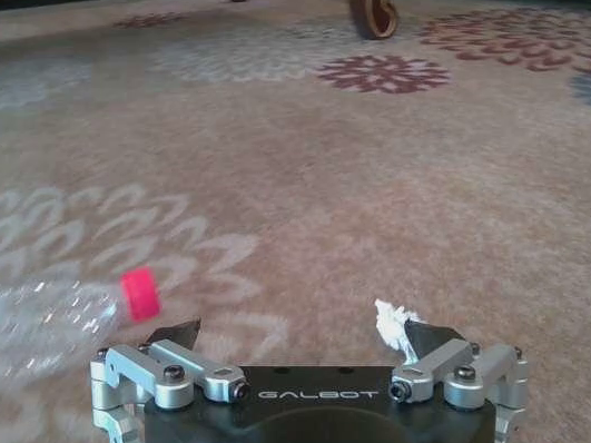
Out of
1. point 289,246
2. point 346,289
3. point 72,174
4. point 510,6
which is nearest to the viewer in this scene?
point 346,289

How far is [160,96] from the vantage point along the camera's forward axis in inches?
26.55

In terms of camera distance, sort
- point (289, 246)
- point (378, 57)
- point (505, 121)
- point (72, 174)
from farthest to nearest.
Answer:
1. point (378, 57)
2. point (505, 121)
3. point (72, 174)
4. point (289, 246)

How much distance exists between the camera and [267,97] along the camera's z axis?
2.133 feet

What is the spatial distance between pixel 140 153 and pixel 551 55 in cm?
71.2

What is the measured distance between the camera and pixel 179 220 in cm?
39.2

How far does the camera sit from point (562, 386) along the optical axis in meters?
0.243

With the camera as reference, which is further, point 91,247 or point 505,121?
point 505,121

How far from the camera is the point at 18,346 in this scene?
27.7cm

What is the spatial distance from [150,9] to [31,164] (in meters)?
1.077

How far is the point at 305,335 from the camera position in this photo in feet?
0.918

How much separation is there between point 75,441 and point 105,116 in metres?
0.498

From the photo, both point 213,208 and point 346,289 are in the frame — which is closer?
point 346,289

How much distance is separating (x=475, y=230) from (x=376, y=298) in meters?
0.119

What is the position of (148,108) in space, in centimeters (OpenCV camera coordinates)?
(-21.5, -16.6, 63.4)

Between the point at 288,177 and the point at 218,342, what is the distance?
21.5 cm

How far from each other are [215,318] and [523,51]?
2.543 ft

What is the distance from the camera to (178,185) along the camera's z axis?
444 millimetres

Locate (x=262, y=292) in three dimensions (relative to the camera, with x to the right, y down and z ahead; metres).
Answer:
(-0.024, 0.051, 0.313)

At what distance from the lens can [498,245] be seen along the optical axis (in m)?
0.347

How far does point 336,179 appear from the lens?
0.443 meters

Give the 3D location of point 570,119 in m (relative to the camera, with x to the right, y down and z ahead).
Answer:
(0.337, -0.125, 0.542)

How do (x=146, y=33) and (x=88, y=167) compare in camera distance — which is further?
(x=146, y=33)
